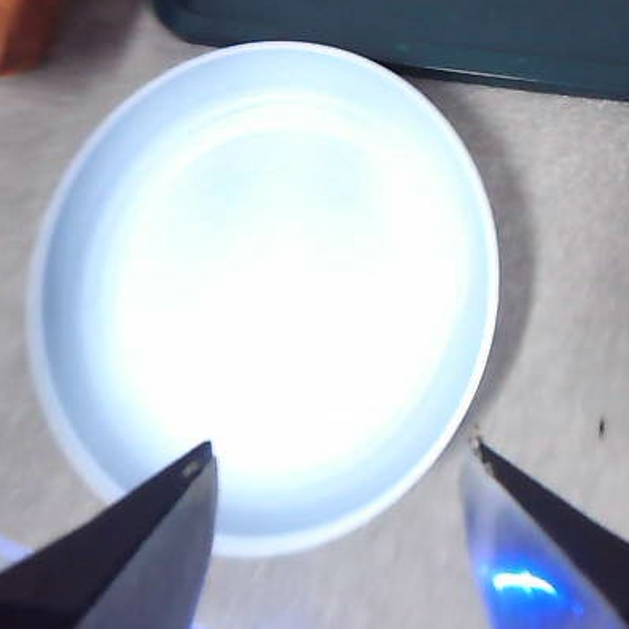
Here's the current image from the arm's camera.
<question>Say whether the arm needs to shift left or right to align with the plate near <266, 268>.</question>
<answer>left</answer>
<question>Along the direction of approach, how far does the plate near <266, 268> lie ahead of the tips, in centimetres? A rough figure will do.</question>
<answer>19 centimeters</answer>
